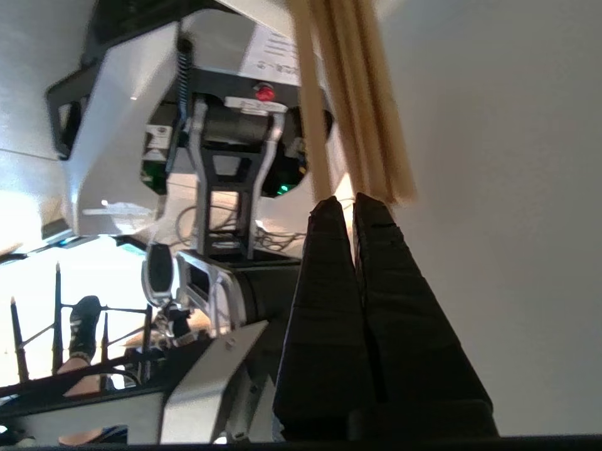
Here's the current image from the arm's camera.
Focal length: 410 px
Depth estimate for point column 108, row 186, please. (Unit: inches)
~29.5 in

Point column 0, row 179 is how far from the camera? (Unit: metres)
~1.023 m

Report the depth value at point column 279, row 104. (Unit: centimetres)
~65.0 cm

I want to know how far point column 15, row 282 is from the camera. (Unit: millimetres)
~1473 mm

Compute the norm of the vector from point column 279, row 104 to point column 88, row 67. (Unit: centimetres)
~27.0 cm

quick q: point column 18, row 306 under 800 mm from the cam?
No

